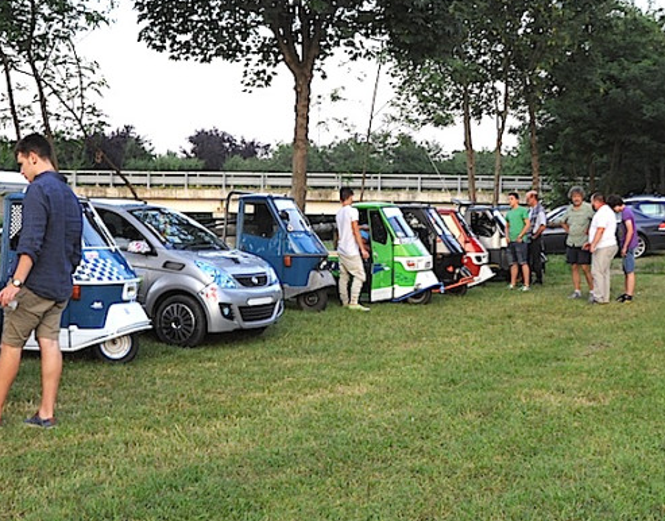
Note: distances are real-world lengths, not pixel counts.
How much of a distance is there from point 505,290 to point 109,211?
27.2ft

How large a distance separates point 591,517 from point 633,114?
1430 inches

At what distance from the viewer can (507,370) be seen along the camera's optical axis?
8.95m

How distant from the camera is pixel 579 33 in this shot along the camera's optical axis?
3077 cm

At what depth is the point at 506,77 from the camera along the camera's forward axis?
31394mm

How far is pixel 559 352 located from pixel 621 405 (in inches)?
105

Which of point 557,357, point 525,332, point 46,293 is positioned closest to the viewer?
point 46,293

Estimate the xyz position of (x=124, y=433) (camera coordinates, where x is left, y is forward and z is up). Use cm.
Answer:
(144, 645, -120)

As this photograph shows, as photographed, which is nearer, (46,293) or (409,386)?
(46,293)

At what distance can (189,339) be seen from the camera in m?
10.3

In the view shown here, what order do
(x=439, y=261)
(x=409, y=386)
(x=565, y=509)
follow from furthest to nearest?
(x=439, y=261) → (x=409, y=386) → (x=565, y=509)

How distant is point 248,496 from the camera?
203 inches

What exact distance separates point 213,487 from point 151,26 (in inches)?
695

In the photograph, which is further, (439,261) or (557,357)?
(439,261)

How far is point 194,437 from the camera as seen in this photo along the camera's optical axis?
6378mm

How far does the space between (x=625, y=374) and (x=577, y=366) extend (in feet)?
1.73

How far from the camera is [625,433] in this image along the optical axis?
6523mm

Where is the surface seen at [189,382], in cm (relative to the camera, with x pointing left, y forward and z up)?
(128, 836, -109)

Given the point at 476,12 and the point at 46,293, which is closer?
the point at 46,293

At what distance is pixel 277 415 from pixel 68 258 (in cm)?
194

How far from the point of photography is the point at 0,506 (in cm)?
494

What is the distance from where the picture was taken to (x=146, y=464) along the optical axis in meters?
5.74

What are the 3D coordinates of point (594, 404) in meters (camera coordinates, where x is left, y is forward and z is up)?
(-2.07, 7.49, -1.14)
